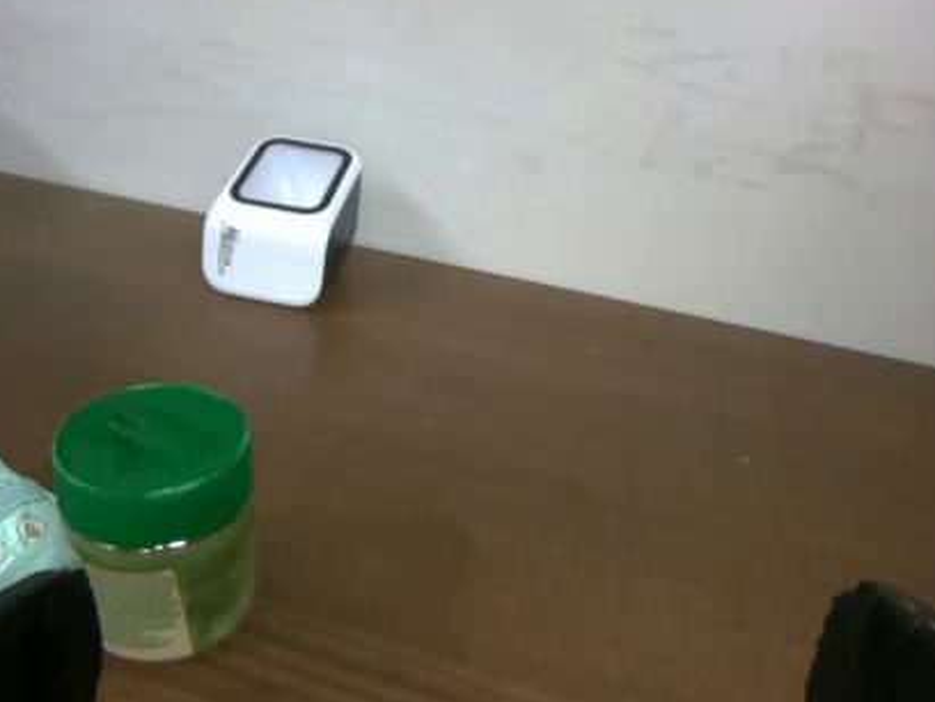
Question: gripper to the green-lidded jar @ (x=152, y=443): go left or go right?
Answer: left

Question: Estimate how much forward motion is left before the fingertips draw level with the green-lidded jar. In mm, please.
Answer: 148

